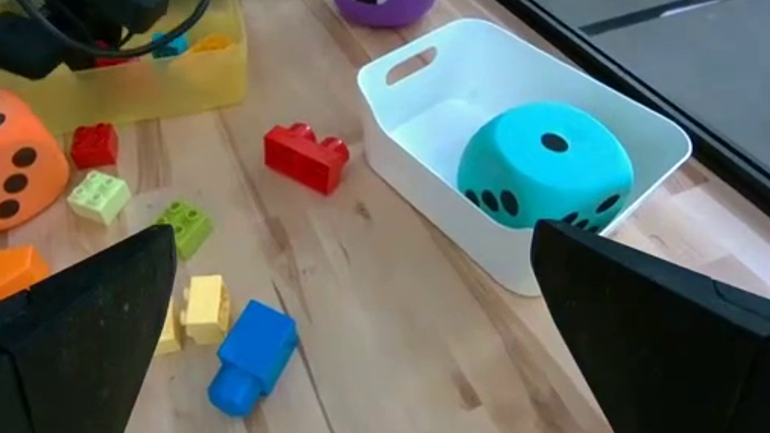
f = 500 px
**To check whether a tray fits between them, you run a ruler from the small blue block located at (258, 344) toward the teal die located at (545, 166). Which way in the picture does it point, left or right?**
right

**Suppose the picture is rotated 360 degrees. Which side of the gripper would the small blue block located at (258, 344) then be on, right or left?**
left

